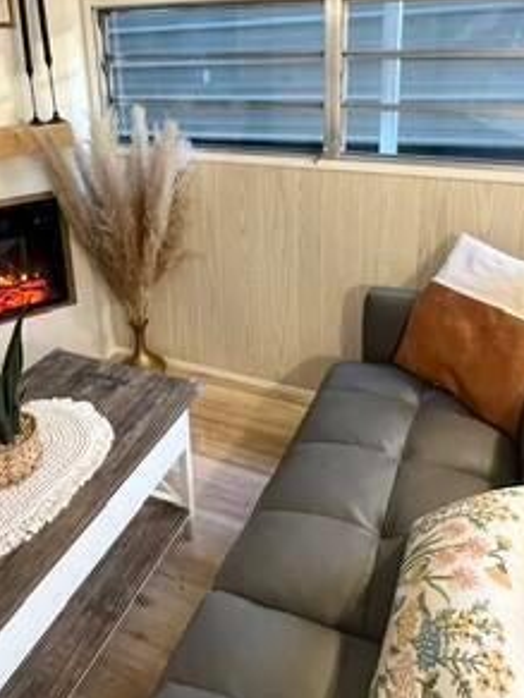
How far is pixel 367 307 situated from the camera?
2.19 m

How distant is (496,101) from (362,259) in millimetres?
735

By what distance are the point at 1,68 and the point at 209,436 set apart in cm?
174

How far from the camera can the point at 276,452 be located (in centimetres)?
254

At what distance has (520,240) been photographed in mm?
2154

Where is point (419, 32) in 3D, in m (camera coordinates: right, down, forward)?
(0.56, -1.13, 2.06)

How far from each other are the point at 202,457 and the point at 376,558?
1.08 m

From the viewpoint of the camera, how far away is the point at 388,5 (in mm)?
2042

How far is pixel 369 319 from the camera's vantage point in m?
2.19

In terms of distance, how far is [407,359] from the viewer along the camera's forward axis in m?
2.05

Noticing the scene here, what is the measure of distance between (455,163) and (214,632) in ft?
5.37

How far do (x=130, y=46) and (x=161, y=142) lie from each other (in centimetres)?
63

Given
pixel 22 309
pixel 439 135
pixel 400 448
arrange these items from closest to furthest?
1. pixel 400 448
2. pixel 439 135
3. pixel 22 309

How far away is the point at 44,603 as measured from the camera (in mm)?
1410

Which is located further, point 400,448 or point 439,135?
point 439,135

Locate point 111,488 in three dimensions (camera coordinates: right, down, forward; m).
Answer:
(-0.37, 0.31, 1.57)

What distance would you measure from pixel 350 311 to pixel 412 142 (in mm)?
706

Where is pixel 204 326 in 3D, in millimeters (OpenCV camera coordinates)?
(-270, -132, 2850)

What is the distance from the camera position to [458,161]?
2.17 m

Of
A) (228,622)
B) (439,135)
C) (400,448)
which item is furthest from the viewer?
(439,135)

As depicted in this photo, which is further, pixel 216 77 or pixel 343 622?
pixel 216 77

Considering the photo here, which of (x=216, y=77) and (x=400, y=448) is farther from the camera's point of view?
(x=216, y=77)

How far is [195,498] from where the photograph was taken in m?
2.27
